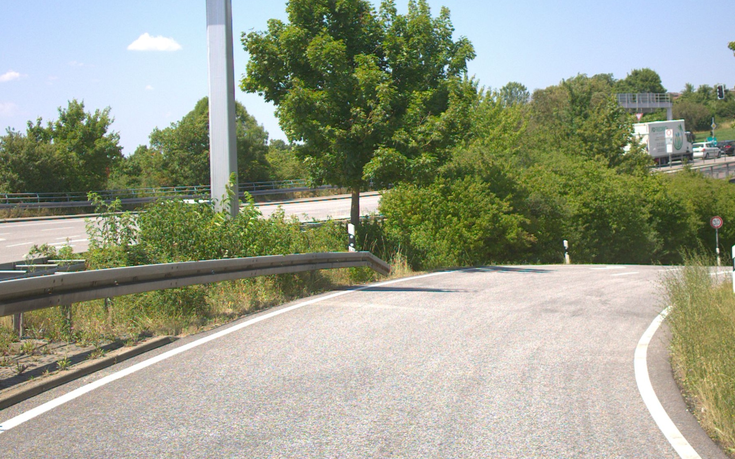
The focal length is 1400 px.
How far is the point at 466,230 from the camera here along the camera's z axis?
42.1 m

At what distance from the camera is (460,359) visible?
14.2 meters

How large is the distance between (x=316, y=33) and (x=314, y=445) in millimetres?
25387

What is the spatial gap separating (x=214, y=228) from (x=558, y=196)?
2794cm

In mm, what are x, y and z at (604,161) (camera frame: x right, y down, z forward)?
(9177, -2605, 54065)

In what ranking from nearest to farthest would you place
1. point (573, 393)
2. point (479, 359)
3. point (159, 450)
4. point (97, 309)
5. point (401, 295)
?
point (159, 450)
point (573, 393)
point (479, 359)
point (97, 309)
point (401, 295)

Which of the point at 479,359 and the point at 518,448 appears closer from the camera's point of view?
the point at 518,448

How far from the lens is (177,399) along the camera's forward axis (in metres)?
10.8

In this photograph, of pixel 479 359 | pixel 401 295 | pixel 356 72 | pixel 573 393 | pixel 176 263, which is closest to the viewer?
pixel 573 393

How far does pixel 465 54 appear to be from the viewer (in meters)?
44.3

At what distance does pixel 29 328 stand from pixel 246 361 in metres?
2.37

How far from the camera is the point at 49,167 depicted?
254 ft

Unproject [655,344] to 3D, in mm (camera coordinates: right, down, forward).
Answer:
(3432, 1359, 16675)

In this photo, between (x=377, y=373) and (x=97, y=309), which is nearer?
(x=377, y=373)

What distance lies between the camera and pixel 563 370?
13.5 meters

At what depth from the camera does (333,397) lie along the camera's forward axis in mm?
11218

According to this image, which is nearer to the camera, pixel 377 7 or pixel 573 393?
pixel 573 393

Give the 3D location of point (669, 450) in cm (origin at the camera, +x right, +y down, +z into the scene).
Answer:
(196, 143, 909)

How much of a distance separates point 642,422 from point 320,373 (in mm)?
3521

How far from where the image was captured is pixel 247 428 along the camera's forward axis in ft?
31.3

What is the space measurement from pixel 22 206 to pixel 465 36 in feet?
121

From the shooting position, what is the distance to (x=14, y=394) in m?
10.4

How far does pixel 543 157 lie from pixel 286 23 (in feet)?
70.4
